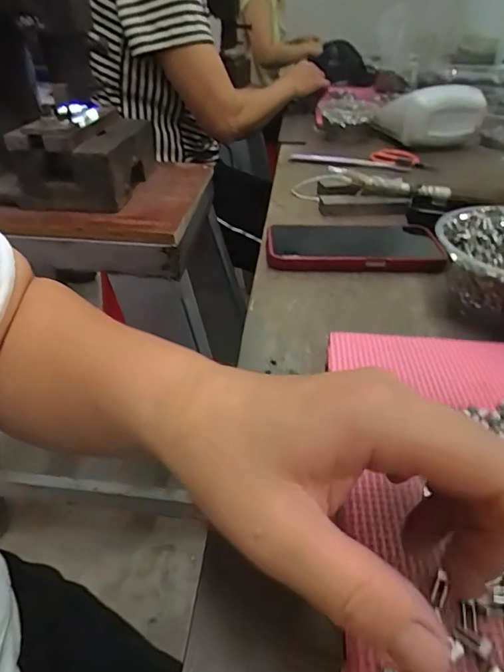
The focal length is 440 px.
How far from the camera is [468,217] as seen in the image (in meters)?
0.36

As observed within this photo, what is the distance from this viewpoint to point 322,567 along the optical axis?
123 mm

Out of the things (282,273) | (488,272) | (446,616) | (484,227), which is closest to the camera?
(446,616)

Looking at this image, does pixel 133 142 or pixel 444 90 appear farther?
pixel 444 90

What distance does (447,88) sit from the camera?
75.9 cm

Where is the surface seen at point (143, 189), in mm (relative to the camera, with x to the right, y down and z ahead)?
(-165, -222, 669)

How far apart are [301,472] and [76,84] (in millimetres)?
631

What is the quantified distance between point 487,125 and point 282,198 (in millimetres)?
536

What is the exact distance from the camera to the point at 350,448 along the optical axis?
0.434 feet

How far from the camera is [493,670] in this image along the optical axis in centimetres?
15.2

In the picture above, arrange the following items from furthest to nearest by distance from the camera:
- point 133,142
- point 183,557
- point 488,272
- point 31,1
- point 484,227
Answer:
point 183,557, point 133,142, point 31,1, point 484,227, point 488,272

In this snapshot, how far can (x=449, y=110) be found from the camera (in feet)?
2.45

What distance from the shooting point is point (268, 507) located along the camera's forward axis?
130 mm

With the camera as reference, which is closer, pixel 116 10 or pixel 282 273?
pixel 282 273

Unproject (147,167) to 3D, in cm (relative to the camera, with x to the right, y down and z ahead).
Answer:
(-16.9, -27.1, 71.1)

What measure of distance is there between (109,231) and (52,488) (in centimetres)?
54.4

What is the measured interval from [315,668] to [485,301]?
263 mm

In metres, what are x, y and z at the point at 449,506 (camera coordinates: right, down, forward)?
(0.072, 0.062, 0.160)

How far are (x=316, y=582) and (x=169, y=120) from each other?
0.91m

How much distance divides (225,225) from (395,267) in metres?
0.63

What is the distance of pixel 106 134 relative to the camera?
0.64 metres

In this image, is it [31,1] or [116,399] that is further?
[31,1]

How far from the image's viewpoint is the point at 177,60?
0.79 meters
